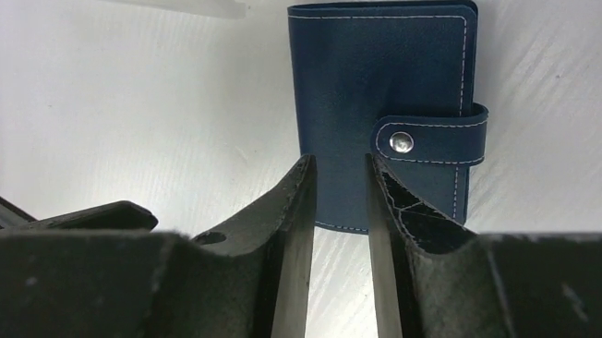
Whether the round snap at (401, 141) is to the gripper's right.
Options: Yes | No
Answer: Yes
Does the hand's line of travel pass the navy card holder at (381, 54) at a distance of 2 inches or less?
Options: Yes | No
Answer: Yes
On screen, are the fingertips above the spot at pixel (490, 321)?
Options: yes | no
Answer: yes
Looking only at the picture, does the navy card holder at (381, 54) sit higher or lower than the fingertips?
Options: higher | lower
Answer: higher
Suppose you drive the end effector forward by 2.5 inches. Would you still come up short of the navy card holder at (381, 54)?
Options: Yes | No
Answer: No
